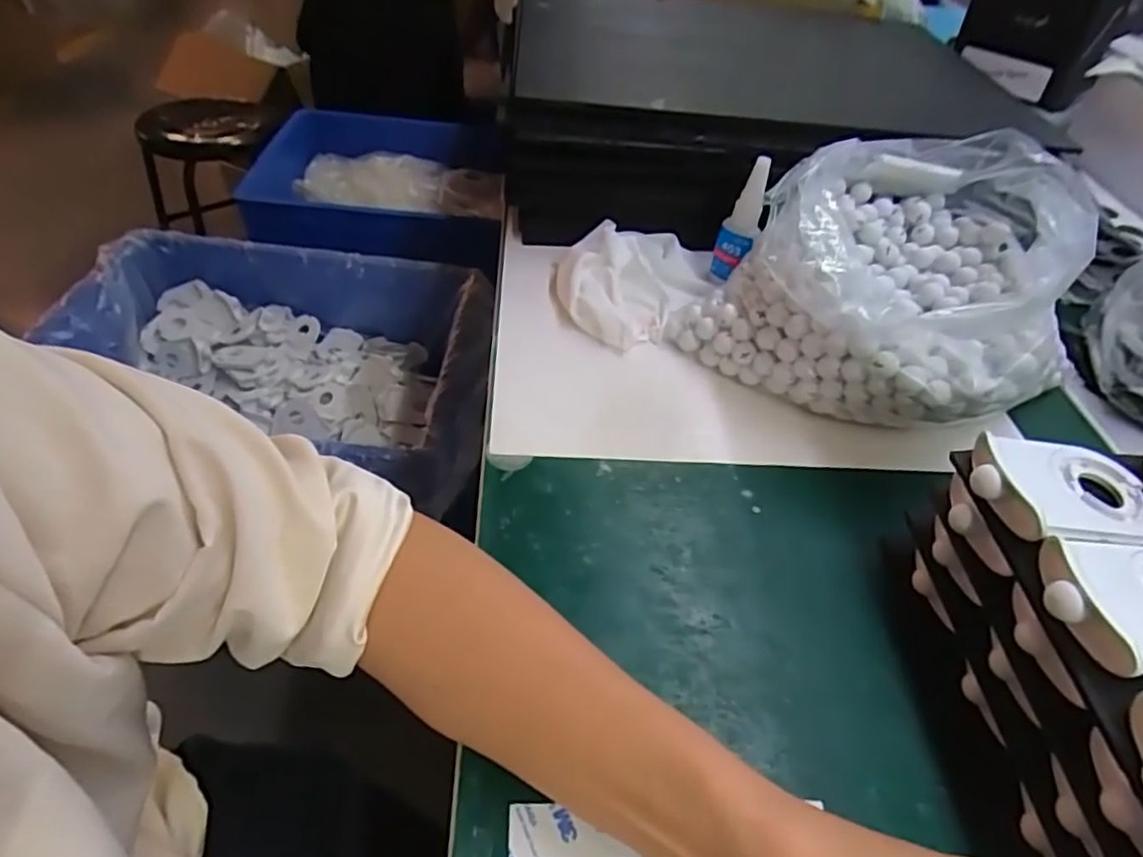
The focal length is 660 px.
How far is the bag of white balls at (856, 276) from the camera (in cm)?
47.8
